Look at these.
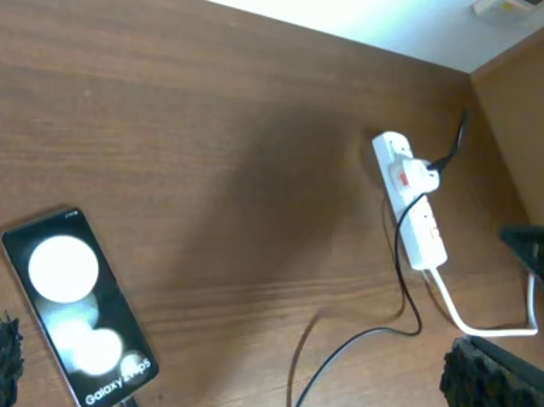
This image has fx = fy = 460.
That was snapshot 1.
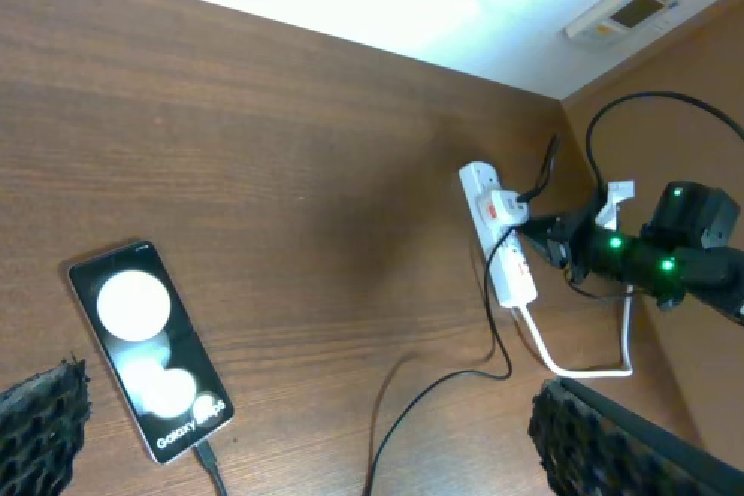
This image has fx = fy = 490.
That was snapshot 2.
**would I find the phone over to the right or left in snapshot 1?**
Left.

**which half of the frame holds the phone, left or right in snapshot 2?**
Left.

